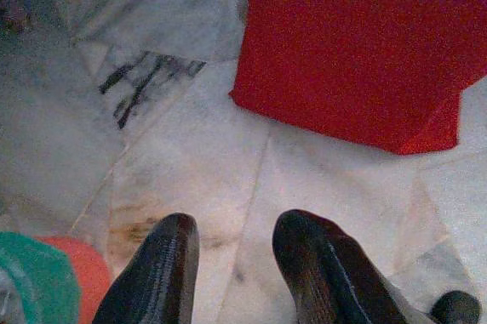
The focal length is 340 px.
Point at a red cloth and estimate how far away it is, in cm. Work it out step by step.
Position in the image: (374, 72)
Edge pixels: (237, 77), (481, 77)
Span in pixels = 481 - 237 = 244 px
Real span ≈ 33.5 cm
Depth = focal length × real span / span in pixels = 340 × 33.5 / 244 = 46.7 cm
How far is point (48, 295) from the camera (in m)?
0.43
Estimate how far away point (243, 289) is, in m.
0.63
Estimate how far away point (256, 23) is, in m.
0.47
